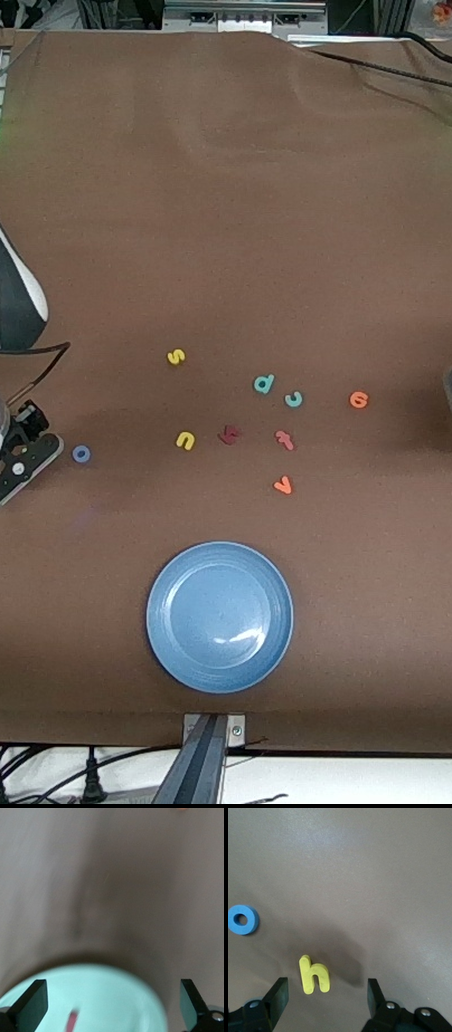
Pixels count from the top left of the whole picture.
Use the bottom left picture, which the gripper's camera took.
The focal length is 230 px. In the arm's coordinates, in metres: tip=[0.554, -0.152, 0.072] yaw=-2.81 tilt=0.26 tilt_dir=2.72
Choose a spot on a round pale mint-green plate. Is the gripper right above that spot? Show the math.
Round pale mint-green plate: at (110, 1001)
Spot straight below the gripper: (104, 938)
Gap right in the picture ≈ 0.001 m
Gap up in the picture ≈ -0.070 m
Picture right, in the arm's axes = (cos(yaw), sin(yaw)) = (cos(-2.81), sin(-2.81)) = (-0.946, -0.326)
Picture up, in the arm's axes = (-sin(yaw), cos(yaw)) = (0.326, -0.946)
Move = gap right * picture right + gap up * picture up = 0.001 * (-0.946, -0.326) + (-0.070) * (0.326, -0.946) = (-0.024, 0.066) m
Goal = tip + move = (0.554, -0.152) + (-0.024, 0.066) = (0.530, -0.086) m
Length of the move = sqrt((-0.024)^2 + 0.066^2) = 0.070 m
Lined up (within 0.02 m)? 0.070 >= 0.02, so no
